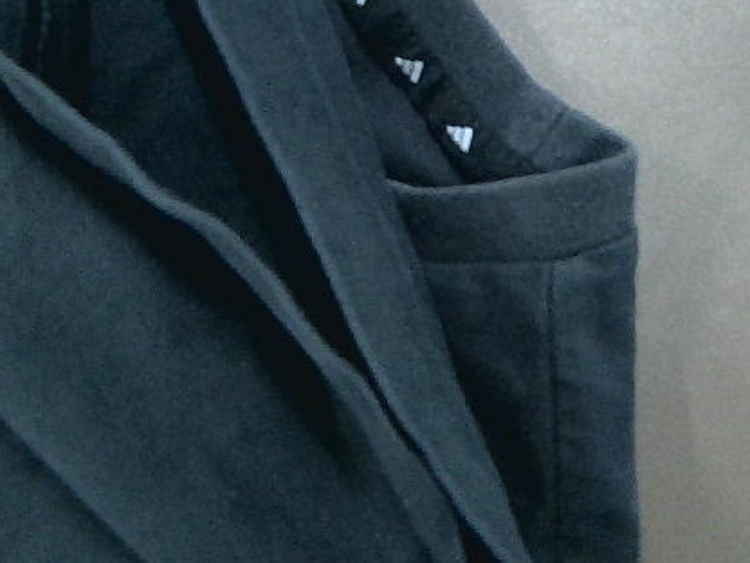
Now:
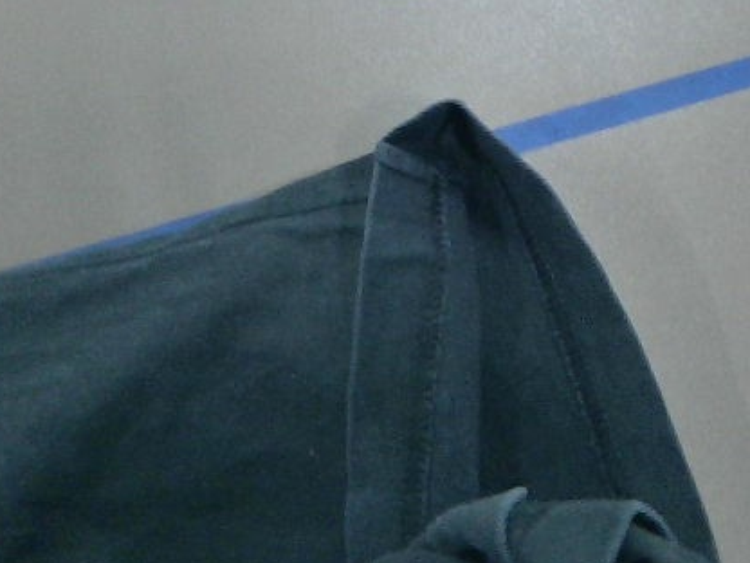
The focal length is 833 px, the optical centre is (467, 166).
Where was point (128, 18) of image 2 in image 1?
out of view
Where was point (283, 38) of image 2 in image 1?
out of view
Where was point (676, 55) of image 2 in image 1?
out of view
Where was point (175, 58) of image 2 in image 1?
out of view
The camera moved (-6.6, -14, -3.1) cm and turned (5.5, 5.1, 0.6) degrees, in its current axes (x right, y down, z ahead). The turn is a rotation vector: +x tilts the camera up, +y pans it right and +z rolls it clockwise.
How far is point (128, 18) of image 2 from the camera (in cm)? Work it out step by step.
Match in image 1: out of view, so can't triangulate
Depth by eye ≈ 26.8 cm
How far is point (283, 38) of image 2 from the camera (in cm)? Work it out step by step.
Match in image 1: out of view, so can't triangulate
Depth by eye ≈ 26.6 cm
